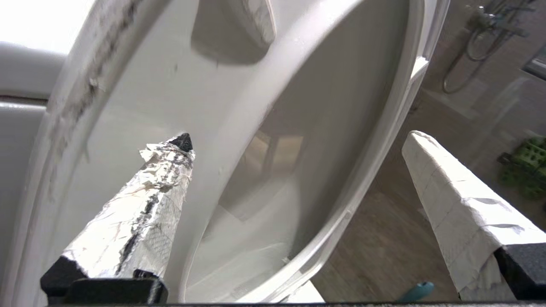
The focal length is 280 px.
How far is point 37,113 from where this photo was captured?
15.5 cm

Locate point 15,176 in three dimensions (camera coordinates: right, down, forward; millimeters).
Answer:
(-154, 12, 163)

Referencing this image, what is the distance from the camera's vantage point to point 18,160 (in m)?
0.16

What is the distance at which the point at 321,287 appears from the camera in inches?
32.97

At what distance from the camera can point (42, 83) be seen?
0.15 meters

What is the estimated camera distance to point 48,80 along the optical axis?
152mm

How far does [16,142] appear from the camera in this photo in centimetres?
15.4

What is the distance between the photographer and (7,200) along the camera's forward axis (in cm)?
16.9

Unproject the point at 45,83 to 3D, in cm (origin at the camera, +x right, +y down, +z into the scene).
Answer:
(-12.7, -4.1, 15.2)

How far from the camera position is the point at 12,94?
14.6cm

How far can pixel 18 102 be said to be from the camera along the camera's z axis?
0.487ft

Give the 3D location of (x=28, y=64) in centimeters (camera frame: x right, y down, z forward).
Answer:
(-13.1, -4.9, 14.6)
